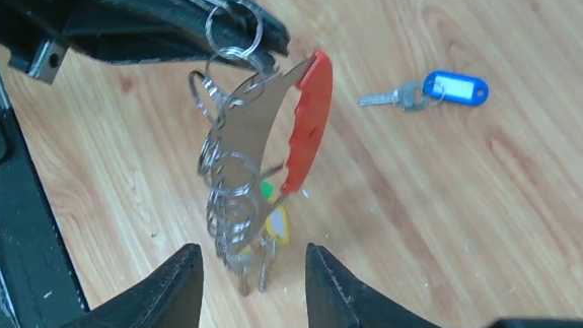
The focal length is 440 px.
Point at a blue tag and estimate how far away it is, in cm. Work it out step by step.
Pixel: (462, 89)
Opposite edges: (424, 81), (487, 94)
Apparent size = √((487 − 424)² + (94 − 81)²) = 64 px
Actual size ≈ 5.0 cm
Distance = focal length × actual size ÷ apparent size = 440 × 5.0 ÷ 64 = 34.4 cm
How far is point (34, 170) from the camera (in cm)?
41.5
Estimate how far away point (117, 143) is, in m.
0.400
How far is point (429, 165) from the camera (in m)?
0.340
